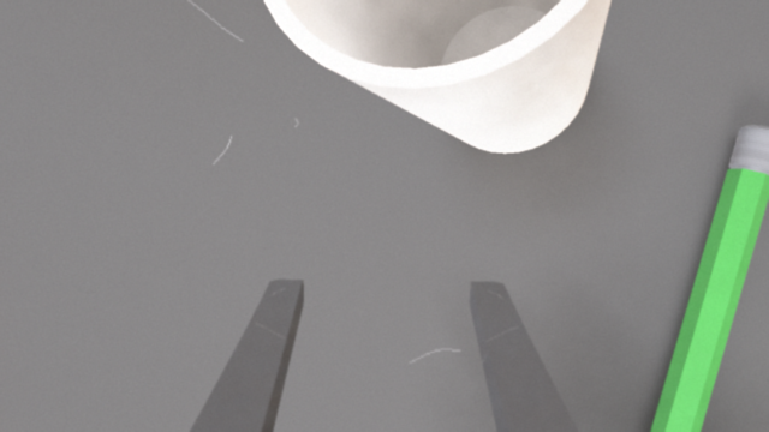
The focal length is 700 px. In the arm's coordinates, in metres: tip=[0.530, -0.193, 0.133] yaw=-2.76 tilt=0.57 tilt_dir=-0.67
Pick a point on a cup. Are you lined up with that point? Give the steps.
Cup: at (437, 33)
Spot straight below the gripper: (468, 296)
Error right in the picture ≈ -0.006 m
Error up in the picture ≈ 0.074 m
Picture right, in the arm's axes = (cos(yaw), sin(yaw)) = (cos(-2.76), sin(-2.76)) = (-0.928, -0.372)
Picture up, in the arm's axes = (-sin(yaw), cos(yaw)) = (0.372, -0.928)
Move = error right × picture right + error up × picture up = -0.006 × (-0.928, -0.372) + 0.074 × (0.372, -0.928) = (0.033, -0.066) m
New position = tip + move = (0.530, -0.193) + (0.033, -0.066) = (0.563, -0.259) m
Distance to move = √(0.033² + (-0.066)²) = 0.074 m
Lined up (within 0.02 m)? 0.074 ≥ 0.02, so no
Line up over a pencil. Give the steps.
Pencil: at (717, 286)
Spot straight below the gripper: (468, 296)
Error right in the picture ≈ 0.064 m
Error up in the picture ≈ 0.003 m
Picture right, in the arm's axes = (cos(yaw), sin(yaw)) = (cos(-2.76), sin(-2.76)) = (-0.928, -0.372)
Picture up, in the arm's axes = (-sin(yaw), cos(yaw)) = (0.372, -0.928)
Move = error right × picture right + error up × picture up = 0.064 × (-0.928, -0.372) + 0.003 × (0.372, -0.928) = (-0.058, -0.027) m
New position = tip + move = (0.530, -0.193) + (-0.058, -0.027) = (0.472, -0.220) m
Distance to move = √((-0.058)² + (-0.027)²) = 0.064 m
Lined up already (within 0.02 m)? 0.064 ≥ 0.02, so no
